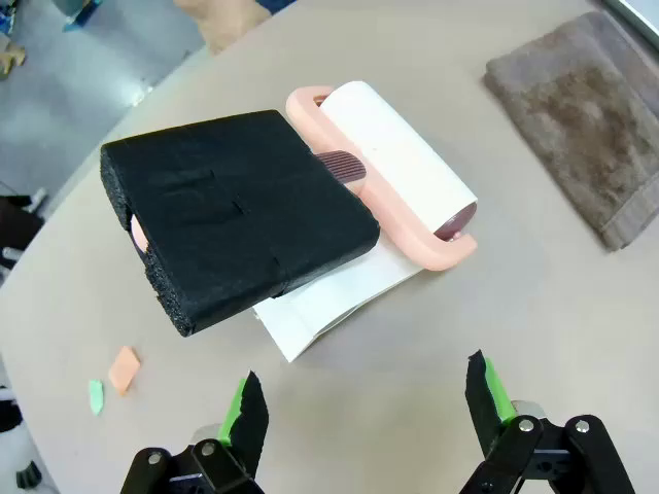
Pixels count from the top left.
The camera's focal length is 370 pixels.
I need to know: is the surface at (x=374, y=403) over 10 cm from the camera? Answer yes or no.
Yes
In this picture, how far from the camera is the surface at (x=355, y=442) (cm)?
22.6 cm
When you look at this picture and think about how far things are from the camera, which would you say is nearer, the surface at (x=495, y=339) or the surface at (x=287, y=47)?
The surface at (x=495, y=339)
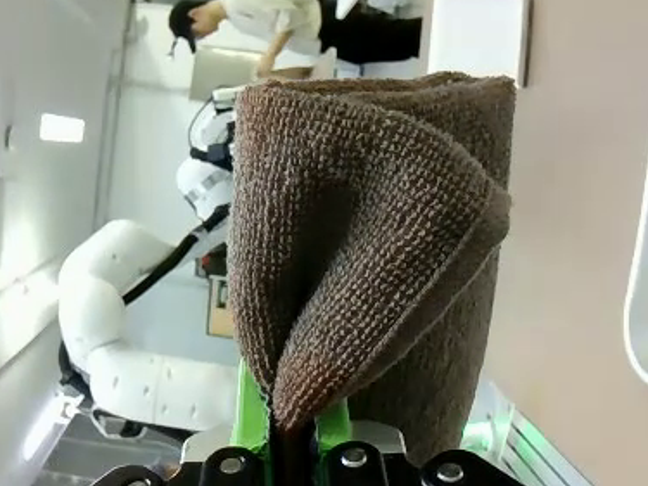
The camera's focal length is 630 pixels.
I need to know: is the surface at (x=439, y=248) over 20 cm from the camera? Answer yes or no.
No
In this picture, how far from the camera is the surface at (x=427, y=260) (cm)?
11.4 cm
When you look at this picture and think about how far things are from the camera, which would you say is nearer, the surface at (x=436, y=168) or the surface at (x=42, y=272)?
The surface at (x=436, y=168)
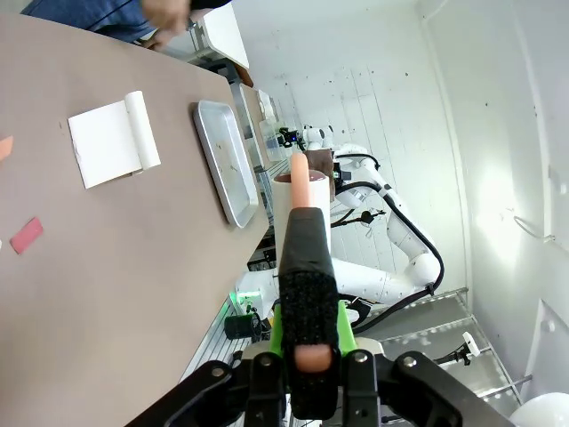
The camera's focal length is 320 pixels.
I need to know: is the surface at (x=274, y=35) over 650 cm from the camera? Answer yes or no.
No
In this picture, how far from the camera is the surface at (x=498, y=78) (cm)?
212.6 cm
When you look at this picture and think about how far things are from the camera, which would you say is nearer, the surface at (x=246, y=381) or the surface at (x=553, y=244)?
The surface at (x=246, y=381)
